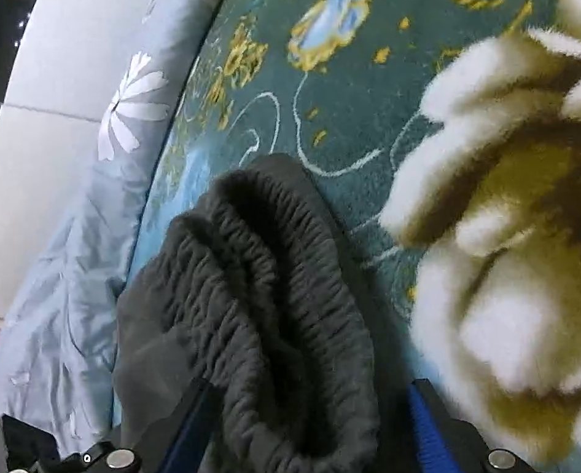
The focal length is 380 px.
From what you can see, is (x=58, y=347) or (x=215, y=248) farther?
(x=58, y=347)

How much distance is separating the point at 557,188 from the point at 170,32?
1.646 ft

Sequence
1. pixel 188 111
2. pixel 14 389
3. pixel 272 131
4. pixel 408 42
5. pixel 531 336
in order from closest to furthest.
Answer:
pixel 531 336
pixel 408 42
pixel 272 131
pixel 188 111
pixel 14 389

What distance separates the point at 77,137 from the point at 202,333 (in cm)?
160.5

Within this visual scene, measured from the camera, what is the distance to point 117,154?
51.8cm

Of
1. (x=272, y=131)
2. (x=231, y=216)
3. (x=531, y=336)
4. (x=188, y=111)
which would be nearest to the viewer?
(x=531, y=336)

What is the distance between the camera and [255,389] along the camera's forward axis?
0.410 feet

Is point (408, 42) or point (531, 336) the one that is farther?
point (408, 42)

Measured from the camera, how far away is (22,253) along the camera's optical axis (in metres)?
1.46

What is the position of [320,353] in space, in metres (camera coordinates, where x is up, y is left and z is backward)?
(-0.044, -0.011, -0.135)

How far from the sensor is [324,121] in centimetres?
19.0

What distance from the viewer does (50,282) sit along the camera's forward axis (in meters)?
0.81

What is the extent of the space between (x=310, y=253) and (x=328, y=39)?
0.13 metres

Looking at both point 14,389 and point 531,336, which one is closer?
point 531,336

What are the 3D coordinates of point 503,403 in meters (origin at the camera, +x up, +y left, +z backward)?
(-0.046, -0.060, -0.085)

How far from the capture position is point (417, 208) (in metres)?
0.13

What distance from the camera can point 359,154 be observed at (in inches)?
6.36

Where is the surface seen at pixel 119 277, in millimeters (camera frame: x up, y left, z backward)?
(-64, 294, -591)

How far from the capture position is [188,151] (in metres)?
0.40

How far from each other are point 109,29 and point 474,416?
168.6 cm

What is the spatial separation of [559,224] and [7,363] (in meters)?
1.08

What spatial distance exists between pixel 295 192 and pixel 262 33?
0.20m

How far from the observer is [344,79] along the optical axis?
181mm
